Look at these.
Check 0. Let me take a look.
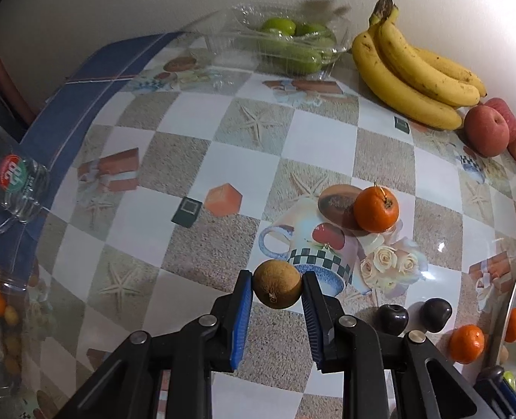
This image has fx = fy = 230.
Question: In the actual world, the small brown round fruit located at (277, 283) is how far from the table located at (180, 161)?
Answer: 150 mm

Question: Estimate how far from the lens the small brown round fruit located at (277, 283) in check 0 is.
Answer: 111 mm

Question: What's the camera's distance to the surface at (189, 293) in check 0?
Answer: 163 mm

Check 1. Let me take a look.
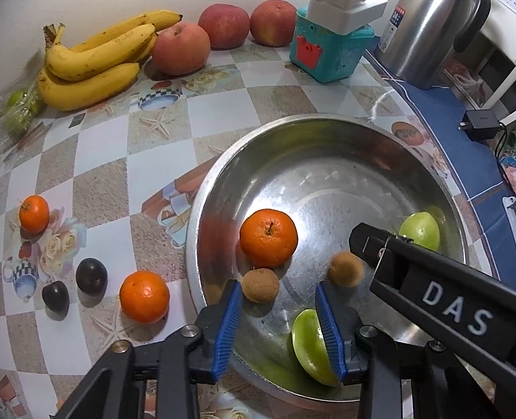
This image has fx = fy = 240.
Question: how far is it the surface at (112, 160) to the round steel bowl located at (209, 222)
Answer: 132 mm

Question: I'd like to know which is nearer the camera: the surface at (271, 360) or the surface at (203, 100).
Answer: the surface at (271, 360)

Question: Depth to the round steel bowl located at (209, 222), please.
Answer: 158 mm

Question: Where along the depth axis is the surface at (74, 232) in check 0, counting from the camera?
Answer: 186 mm

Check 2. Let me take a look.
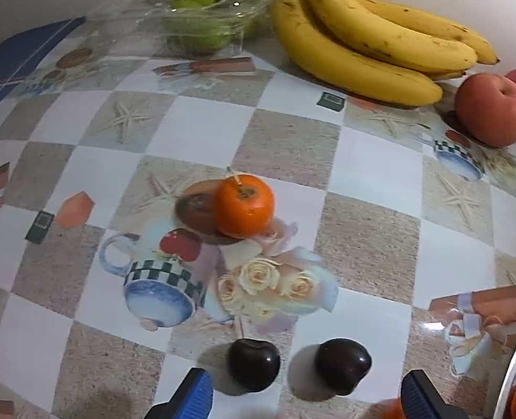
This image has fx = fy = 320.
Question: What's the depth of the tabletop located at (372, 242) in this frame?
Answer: 191 mm

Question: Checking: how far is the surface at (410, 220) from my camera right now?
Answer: 199 mm

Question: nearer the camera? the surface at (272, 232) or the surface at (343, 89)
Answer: the surface at (272, 232)

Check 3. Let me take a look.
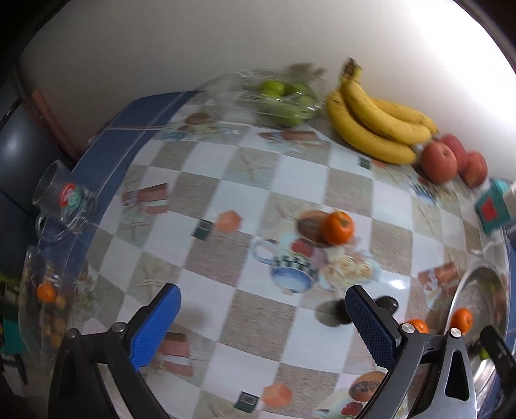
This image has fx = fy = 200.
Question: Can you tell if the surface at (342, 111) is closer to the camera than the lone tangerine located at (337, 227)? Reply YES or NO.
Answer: NO

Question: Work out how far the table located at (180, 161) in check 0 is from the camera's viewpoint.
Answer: 206 mm

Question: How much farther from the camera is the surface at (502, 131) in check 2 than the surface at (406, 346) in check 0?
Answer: 159 mm

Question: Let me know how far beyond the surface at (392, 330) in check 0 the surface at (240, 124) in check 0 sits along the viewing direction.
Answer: 89 mm

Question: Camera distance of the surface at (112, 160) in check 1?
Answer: 199 mm

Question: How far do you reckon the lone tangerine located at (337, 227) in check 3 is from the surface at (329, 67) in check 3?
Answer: 322 mm

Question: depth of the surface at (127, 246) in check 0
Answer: 179 mm

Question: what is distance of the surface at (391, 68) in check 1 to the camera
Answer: 309 mm

